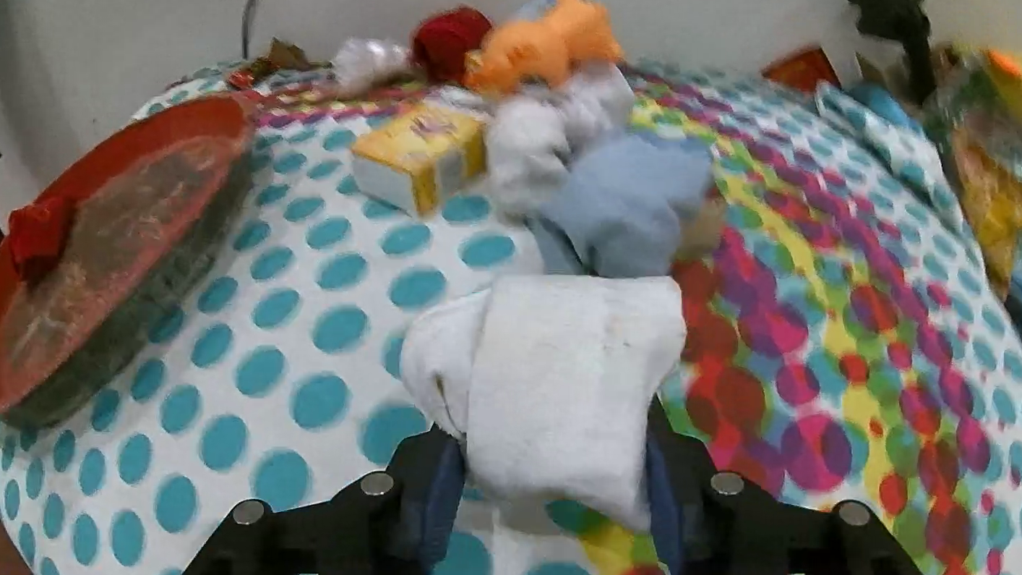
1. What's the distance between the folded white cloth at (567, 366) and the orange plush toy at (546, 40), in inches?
6.9
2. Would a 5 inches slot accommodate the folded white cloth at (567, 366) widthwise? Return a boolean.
true
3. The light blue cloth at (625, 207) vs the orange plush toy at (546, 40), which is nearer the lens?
light blue cloth
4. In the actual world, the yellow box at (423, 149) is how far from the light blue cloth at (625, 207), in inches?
4.5
